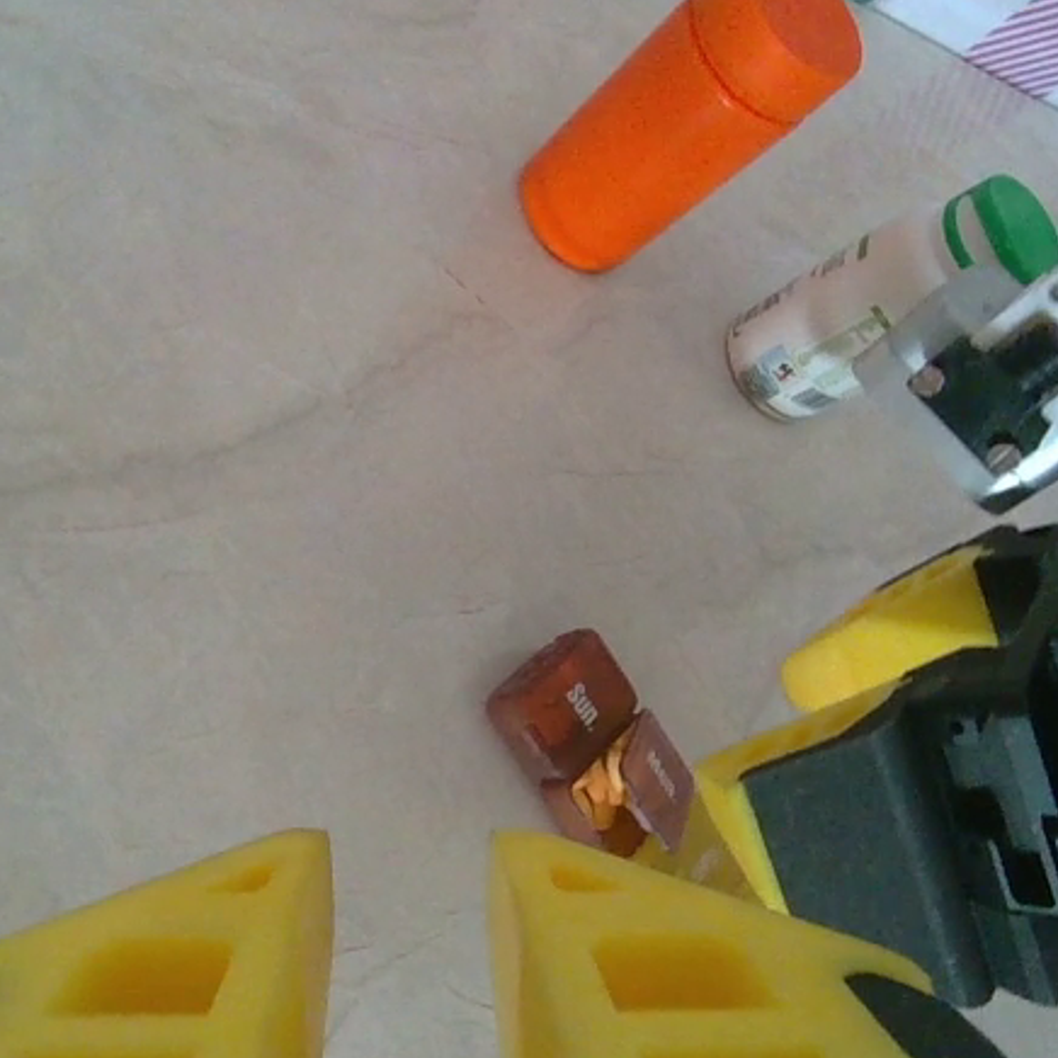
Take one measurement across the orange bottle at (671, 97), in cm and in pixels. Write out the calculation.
Actual span ≈ 5.0 cm
Edges: (630, 56), (741, 167)
Apparent span = √((741 - 630)² + (167 - 56)²) = 157 px
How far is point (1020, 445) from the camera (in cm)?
16.7
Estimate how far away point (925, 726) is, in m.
0.172
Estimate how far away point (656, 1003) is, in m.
0.071
